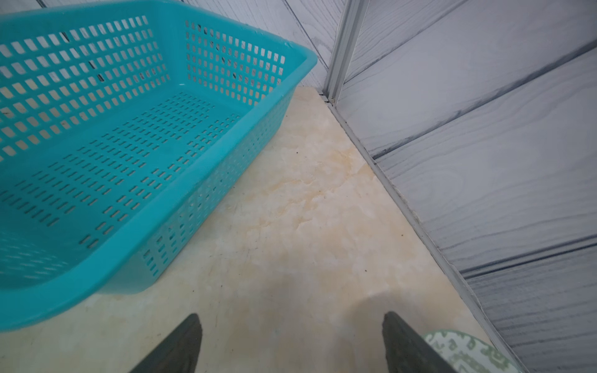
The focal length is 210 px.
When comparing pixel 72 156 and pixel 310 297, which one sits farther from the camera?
pixel 72 156

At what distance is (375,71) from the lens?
14.70 inches

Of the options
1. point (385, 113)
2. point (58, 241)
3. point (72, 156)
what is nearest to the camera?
point (58, 241)

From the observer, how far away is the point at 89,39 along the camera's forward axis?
8.88 inches

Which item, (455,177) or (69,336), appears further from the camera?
(455,177)

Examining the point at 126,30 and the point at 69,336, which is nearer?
the point at 69,336

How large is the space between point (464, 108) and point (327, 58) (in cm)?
25.7

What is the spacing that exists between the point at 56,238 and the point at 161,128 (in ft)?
0.51

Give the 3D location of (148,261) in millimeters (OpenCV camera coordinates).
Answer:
(-93, 38, 133)

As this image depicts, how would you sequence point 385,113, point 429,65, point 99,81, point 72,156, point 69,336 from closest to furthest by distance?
point 69,336 → point 72,156 → point 99,81 → point 429,65 → point 385,113

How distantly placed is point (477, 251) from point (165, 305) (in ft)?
1.09

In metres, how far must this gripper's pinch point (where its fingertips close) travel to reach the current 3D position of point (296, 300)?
0.09

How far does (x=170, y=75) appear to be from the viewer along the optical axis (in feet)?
1.06

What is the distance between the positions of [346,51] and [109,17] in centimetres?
35.3

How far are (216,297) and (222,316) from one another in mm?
15

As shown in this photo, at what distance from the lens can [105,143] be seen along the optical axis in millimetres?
243

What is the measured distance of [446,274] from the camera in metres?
0.23

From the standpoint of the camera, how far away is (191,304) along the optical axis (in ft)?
0.54

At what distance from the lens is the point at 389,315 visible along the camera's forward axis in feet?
0.29

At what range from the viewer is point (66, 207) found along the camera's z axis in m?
0.19

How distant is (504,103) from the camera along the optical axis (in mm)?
222

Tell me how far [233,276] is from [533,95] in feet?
1.07

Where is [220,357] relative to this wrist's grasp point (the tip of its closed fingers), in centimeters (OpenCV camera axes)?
(-5.3, 5.5, 5.4)

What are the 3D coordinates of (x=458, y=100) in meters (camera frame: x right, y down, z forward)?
(0.205, -0.113, 0.261)

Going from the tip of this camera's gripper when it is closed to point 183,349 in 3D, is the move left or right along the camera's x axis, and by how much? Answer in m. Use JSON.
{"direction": "left", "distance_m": 0.041}

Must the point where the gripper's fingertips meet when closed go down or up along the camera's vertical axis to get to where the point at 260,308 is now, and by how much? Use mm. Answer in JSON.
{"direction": "down", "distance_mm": 35}

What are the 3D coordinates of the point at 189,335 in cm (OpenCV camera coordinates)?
(-4.1, 5.0, 8.1)
